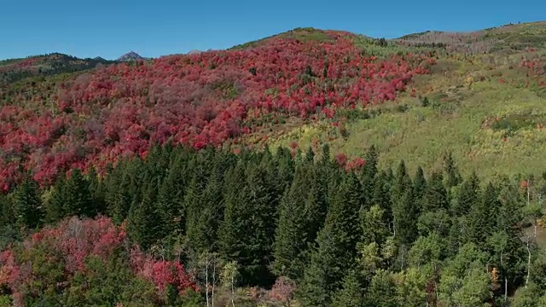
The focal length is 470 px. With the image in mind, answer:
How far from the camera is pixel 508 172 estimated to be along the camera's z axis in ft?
242

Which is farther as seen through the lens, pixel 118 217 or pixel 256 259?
pixel 118 217

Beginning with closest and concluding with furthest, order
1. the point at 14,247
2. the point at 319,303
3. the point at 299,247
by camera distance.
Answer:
the point at 319,303 → the point at 299,247 → the point at 14,247

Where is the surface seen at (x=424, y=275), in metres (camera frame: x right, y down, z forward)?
(15.81, 12.78, 48.94)

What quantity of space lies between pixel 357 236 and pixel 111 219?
4014 centimetres

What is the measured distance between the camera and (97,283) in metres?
59.7

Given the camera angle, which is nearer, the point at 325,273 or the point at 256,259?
the point at 325,273

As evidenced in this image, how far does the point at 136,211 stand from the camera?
6725 centimetres

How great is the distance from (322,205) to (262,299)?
49.7 ft

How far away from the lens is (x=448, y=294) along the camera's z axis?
46.2 meters

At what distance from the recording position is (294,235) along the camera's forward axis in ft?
193

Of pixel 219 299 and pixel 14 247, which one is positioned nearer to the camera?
pixel 219 299

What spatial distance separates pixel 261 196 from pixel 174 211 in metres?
13.5

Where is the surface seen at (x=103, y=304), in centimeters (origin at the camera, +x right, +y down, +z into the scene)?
(-2044, 1817, 5656)

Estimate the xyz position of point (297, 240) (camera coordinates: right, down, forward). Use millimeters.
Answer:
(3056, 10882, 58906)

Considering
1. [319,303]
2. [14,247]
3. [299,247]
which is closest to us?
[319,303]

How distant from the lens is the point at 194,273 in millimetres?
61094

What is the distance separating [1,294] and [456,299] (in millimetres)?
58586

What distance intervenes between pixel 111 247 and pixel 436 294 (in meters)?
43.1

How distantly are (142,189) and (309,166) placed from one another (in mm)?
27218

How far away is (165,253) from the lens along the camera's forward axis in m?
65.1

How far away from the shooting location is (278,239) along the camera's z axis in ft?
198

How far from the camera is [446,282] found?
152ft
